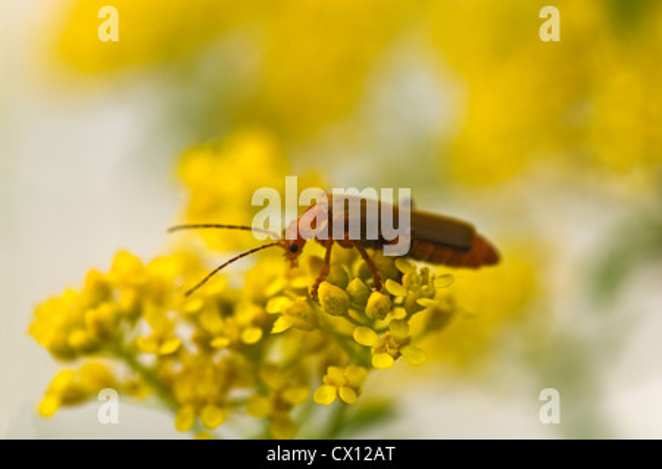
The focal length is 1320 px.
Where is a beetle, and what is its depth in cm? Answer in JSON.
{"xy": [420, 237], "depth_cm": 5.8}
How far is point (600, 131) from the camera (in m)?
0.073
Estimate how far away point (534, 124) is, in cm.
7.8
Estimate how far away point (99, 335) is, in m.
0.061
